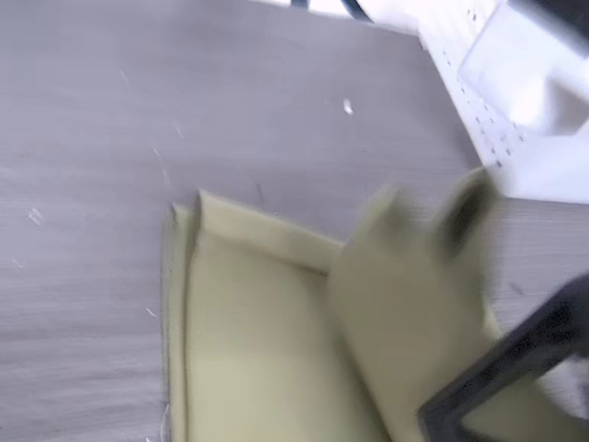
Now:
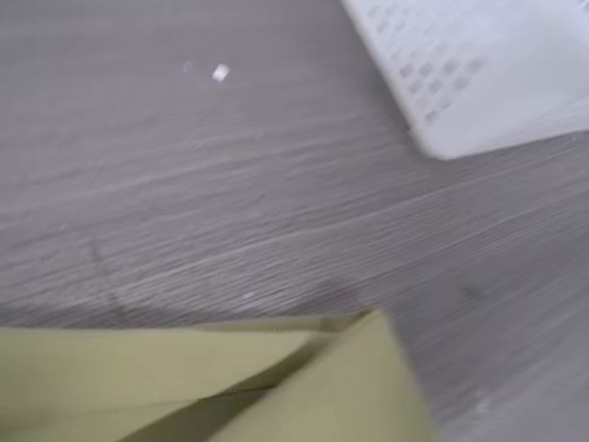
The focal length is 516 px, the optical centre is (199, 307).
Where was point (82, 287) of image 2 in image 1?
[249, 205]
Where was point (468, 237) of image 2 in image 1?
[520, 255]
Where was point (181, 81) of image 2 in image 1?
[323, 108]
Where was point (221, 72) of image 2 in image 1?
[349, 108]
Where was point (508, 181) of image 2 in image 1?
[561, 228]
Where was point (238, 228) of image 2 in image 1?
[350, 201]
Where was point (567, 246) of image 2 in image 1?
out of view
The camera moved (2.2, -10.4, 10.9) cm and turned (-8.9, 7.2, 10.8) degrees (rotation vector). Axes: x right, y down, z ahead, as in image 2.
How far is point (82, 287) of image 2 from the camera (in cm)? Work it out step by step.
Match in image 1: (249, 205)
Lens distortion: small, but non-square pixels can throw off triangulation
Estimated depth ≈ 20.6 cm
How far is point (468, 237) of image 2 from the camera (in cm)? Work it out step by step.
Match in image 1: (520, 255)
Lens distortion: small
Without the rotation = (520, 255) rotated by (8.9, -7.2, -10.8) degrees = (424, 126)
Disparity in y = 126 - 237 = -111 px
Pixels from centre = 126 - 307 = -181 px
Depth = (focal length * move down - pixels from centre * move ahead) / disparity = (516 * (-10.4) - (-181) * 10.9) / (-111) = (-5366.4 - (-1972.9)) / (-111) = -3393.5 / (-111) = 30.6 cm
